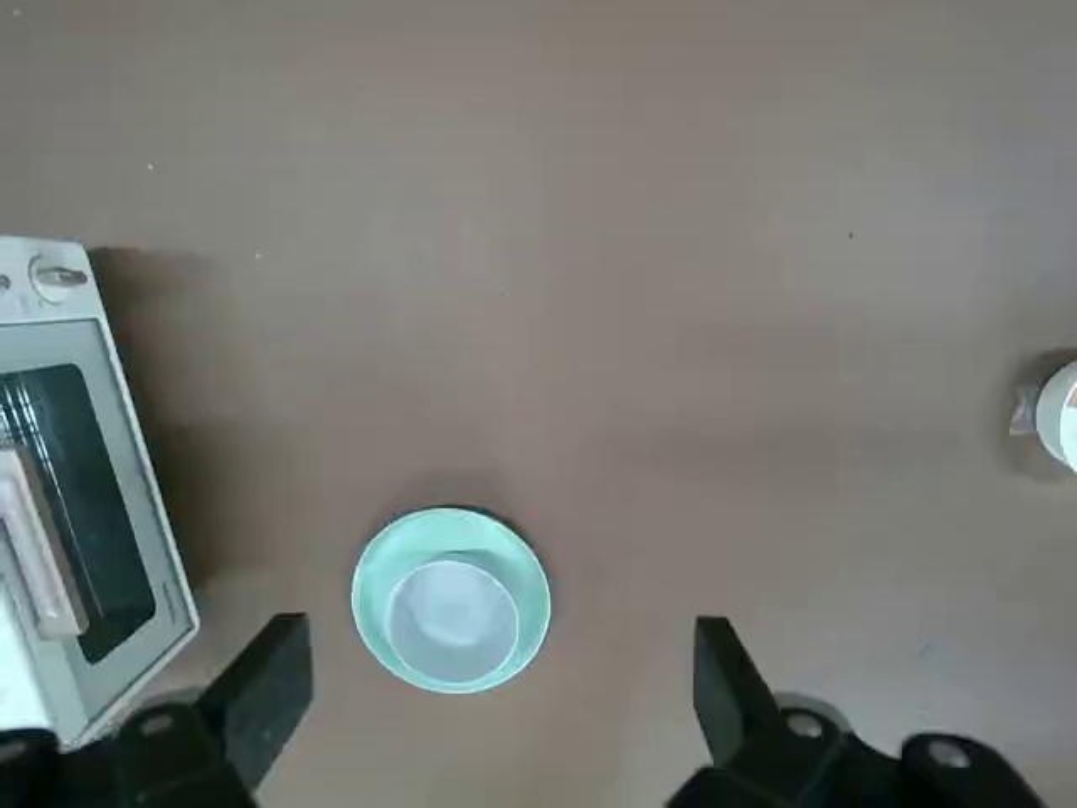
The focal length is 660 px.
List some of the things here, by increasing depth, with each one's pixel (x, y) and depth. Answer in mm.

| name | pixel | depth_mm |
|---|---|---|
| white toaster oven | [96, 596] | 499 |
| mint green plate | [414, 539] | 605 |
| white cup | [451, 620] | 618 |

